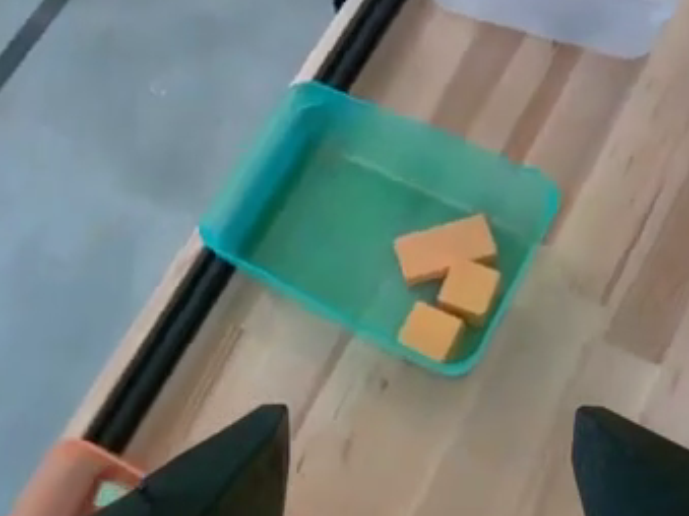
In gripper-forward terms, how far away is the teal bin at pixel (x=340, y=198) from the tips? Roughly 36.1 cm ahead of the tips.
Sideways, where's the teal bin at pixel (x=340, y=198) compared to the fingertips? That's 4.1 cm to the left.
